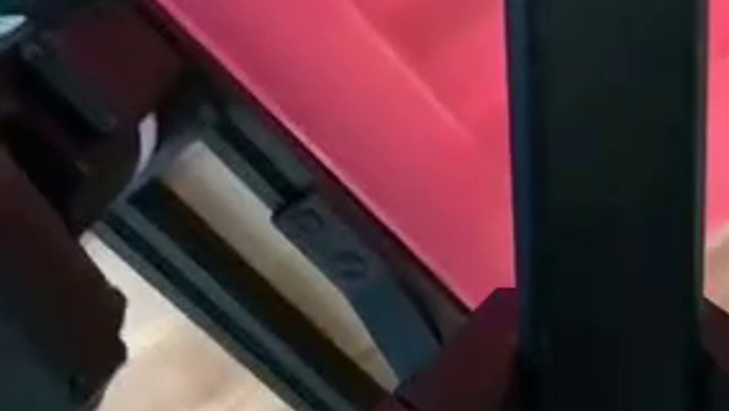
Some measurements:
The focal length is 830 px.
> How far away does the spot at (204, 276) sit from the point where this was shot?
30.4 centimetres.
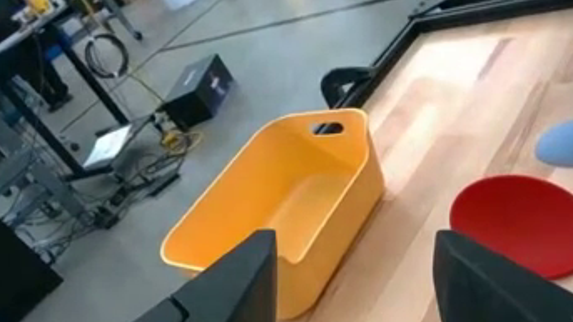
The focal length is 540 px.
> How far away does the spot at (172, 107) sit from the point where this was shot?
349.7 centimetres.
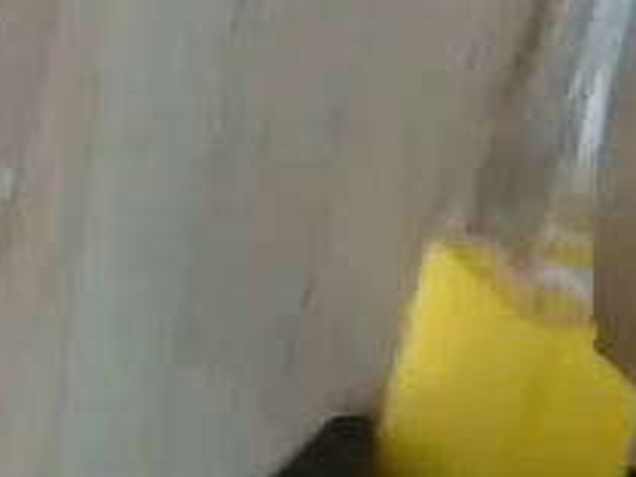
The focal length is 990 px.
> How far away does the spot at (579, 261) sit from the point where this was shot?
8.9 centimetres.
